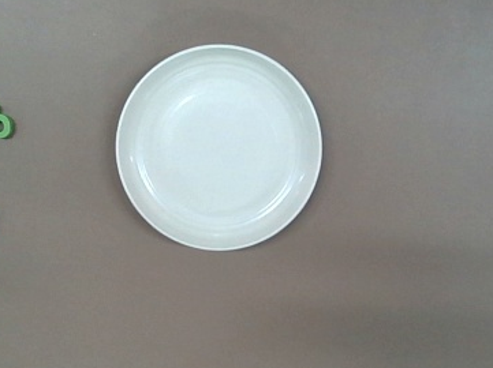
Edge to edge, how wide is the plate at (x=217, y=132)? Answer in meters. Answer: 0.198 meters
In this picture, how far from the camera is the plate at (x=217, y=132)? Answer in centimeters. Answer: 52.6 centimeters
